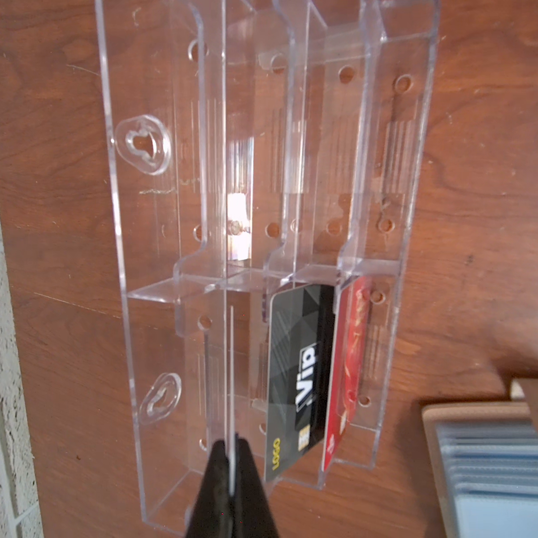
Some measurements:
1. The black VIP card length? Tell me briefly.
About 8.0 centimetres.
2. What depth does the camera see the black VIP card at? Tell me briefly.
Roughly 13.0 centimetres from the viewpoint.
